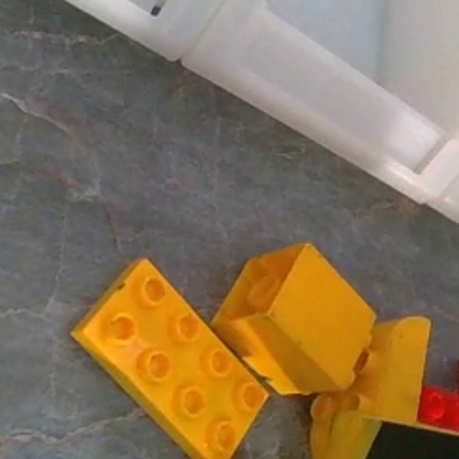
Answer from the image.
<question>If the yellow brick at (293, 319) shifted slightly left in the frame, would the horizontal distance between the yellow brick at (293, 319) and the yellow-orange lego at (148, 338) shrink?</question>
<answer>Yes</answer>
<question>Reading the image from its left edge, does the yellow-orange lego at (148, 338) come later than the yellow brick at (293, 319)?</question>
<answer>No</answer>
